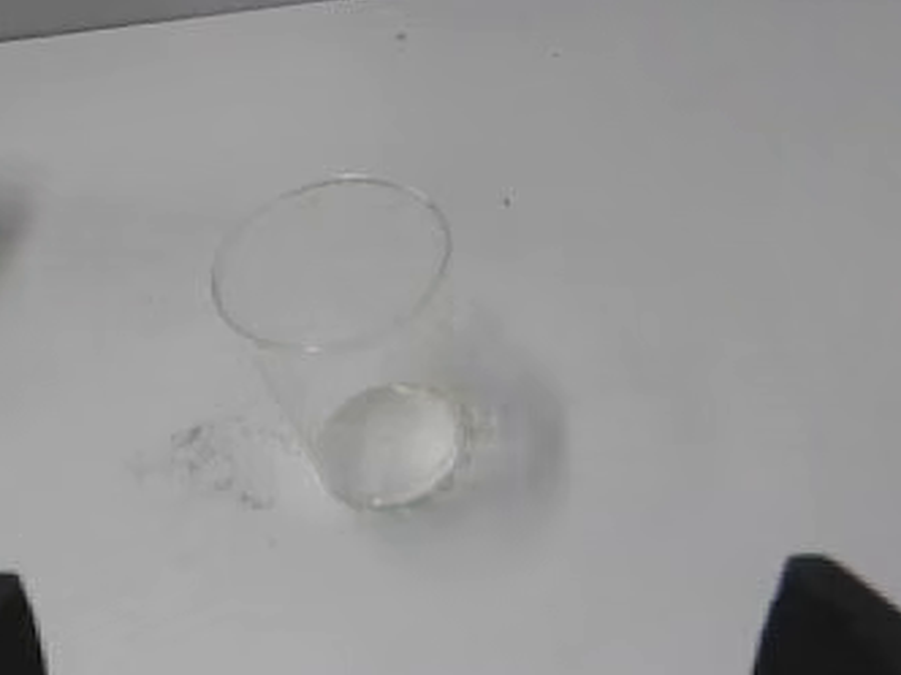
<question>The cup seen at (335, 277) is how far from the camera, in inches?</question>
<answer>18.4 inches</answer>
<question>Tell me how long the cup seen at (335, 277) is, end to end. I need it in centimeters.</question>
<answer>10.7 centimeters</answer>
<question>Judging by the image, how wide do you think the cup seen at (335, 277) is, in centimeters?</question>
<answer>6.2 centimeters</answer>
